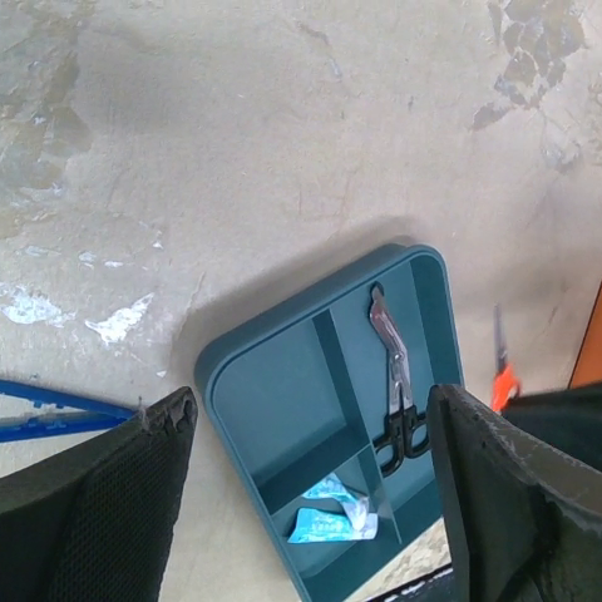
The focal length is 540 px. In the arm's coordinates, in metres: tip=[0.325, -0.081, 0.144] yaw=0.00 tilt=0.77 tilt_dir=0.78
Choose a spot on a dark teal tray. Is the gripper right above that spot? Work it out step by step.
Dark teal tray: at (292, 373)
Where the gripper would land: (170, 284)
Gap right in the picture ≈ 0.065 m
Gap up in the picture ≈ -0.064 m
Picture right, in the arm's axes = (cos(yaw), sin(yaw)) = (cos(0.00), sin(0.00)) = (1.000, 0.000)
Picture up, in the arm's axes = (-sin(yaw), cos(yaw)) = (0.000, 1.000)
Move = gap right × picture right + gap up × picture up = 0.065 × (1.000, 0.000) + (-0.064) × (0.000, 1.000) = (0.065, -0.064) m
Target = tip + move = (0.325, -0.081) + (0.065, -0.064) = (0.390, -0.145) m
Length of the move = √(0.065² + (-0.064)²) = 0.091 m
Lined up (within 0.02 m)? 0.091 ≥ 0.02, so no
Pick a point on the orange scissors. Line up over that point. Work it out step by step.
Orange scissors: at (507, 383)
Where the gripper would land: (170, 284)
Gap right in the picture ≈ 0.263 m
Gap up in the picture ≈ -0.126 m
Picture right, in the arm's axes = (cos(yaw), sin(yaw)) = (cos(0.00), sin(0.00)) = (1.000, 0.000)
Picture up, in the arm's axes = (-sin(yaw), cos(yaw)) = (0.000, 1.000)
Move = gap right × picture right + gap up × picture up = 0.263 × (1.000, 0.000) + (-0.126) × (0.000, 1.000) = (0.263, -0.126) m
Target = tip + move = (0.325, -0.081) + (0.263, -0.126) = (0.588, -0.207) m
Length of the move = √(0.263² + (-0.126)²) = 0.292 m
Lined up before moving (within 0.02 m)? 0.292 ≥ 0.02, so no
